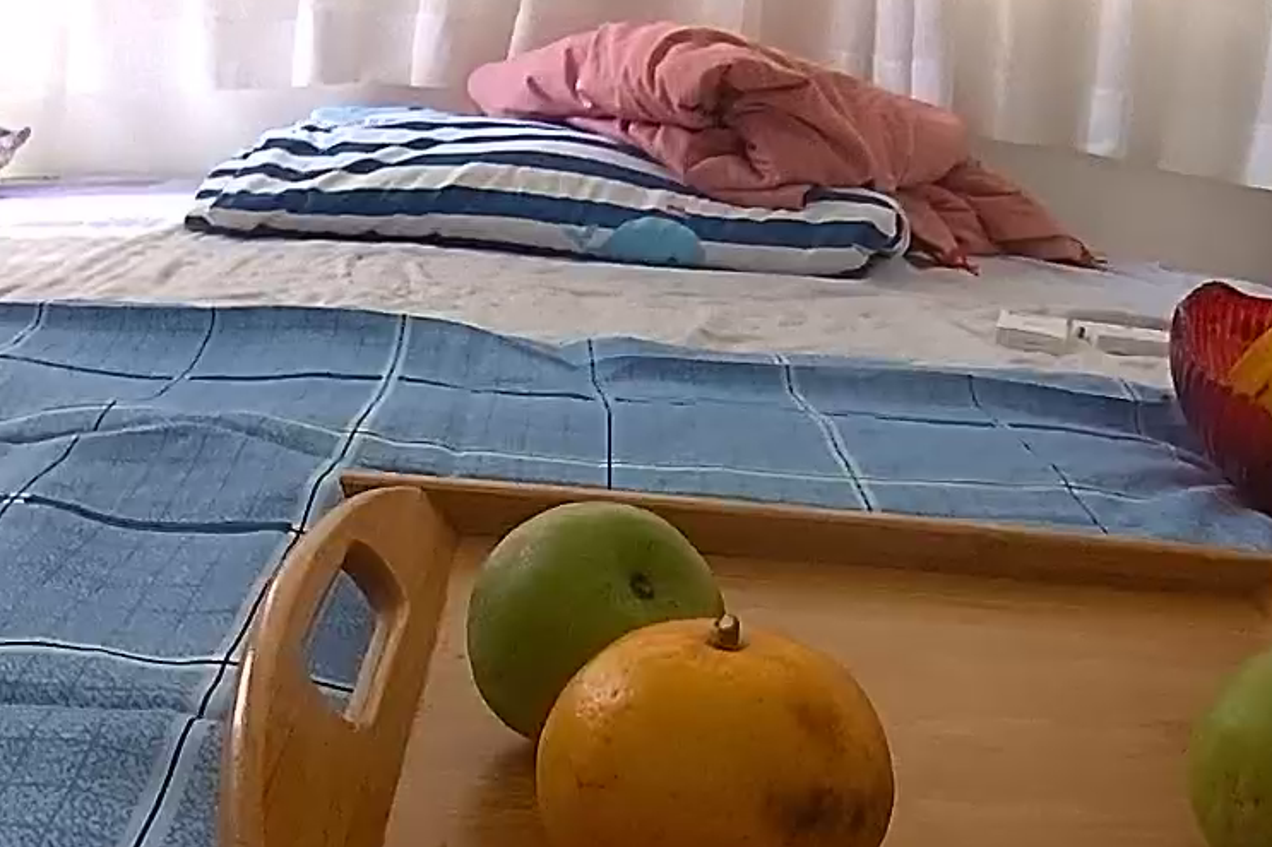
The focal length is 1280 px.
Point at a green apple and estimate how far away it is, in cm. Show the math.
Pixel: (577, 575)
Edges: (470, 667), (676, 530)
Apparent size = sqrt((676 - 470)^2 + (667 - 530)^2) = 247 px
Physical size: about 5.6 cm
Distance from the camera = focal length * physical size / apparent size = 1280 * 5.6 / 247 = 29.0 cm
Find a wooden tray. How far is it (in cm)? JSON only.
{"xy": [1034, 675], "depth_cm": 37.5}
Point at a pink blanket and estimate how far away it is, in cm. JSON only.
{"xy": [740, 118], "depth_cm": 118.8}
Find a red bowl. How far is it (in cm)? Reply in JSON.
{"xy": [1254, 450], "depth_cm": 60.0}
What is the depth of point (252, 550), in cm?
40.0
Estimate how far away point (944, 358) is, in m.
0.894
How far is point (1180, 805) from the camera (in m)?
0.310
